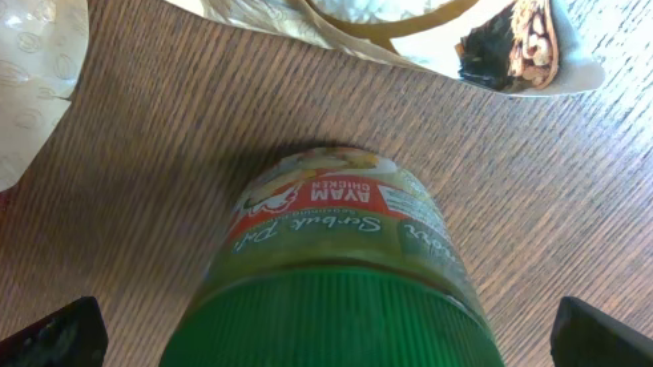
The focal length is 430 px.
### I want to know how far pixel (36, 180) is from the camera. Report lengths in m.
0.136

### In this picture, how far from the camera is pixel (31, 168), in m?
0.134

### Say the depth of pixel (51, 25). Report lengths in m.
0.095

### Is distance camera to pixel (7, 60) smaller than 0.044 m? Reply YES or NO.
NO

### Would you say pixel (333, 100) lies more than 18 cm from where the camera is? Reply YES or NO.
NO

